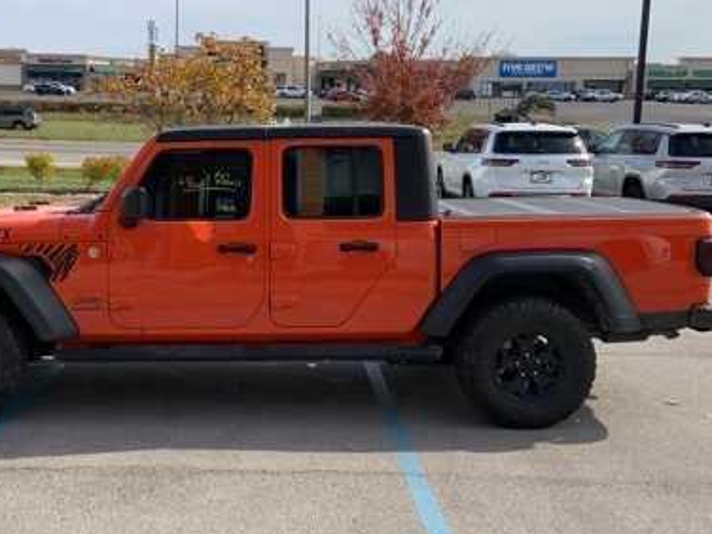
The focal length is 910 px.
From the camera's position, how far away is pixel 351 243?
5220 millimetres

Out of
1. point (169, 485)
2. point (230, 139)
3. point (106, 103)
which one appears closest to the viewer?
point (169, 485)

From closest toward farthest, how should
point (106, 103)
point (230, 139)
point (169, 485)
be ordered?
point (169, 485)
point (230, 139)
point (106, 103)

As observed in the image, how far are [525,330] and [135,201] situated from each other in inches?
92.3

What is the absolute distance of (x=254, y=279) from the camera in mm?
5200

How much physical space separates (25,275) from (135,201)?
78 cm

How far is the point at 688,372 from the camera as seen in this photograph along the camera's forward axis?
6917 millimetres

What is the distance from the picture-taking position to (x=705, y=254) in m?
5.52

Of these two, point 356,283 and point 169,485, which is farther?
point 356,283

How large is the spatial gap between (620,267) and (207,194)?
2.46 metres

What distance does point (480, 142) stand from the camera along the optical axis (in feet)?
49.5

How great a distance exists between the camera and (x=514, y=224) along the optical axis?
5.34 m

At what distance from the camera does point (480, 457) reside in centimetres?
500

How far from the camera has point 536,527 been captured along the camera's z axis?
4.15m

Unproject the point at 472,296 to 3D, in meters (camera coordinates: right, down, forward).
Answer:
(0.66, 0.17, 5.25)

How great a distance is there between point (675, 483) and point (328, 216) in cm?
229

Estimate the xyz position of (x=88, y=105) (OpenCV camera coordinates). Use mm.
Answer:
(-18412, -11144, 61002)

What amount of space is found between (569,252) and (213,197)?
2089mm

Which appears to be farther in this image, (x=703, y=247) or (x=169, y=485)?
(x=703, y=247)

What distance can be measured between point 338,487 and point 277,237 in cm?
148

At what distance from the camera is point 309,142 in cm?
526

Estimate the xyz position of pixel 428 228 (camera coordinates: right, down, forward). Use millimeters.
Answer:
(413, -224, 5270)

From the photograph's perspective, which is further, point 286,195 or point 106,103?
point 106,103
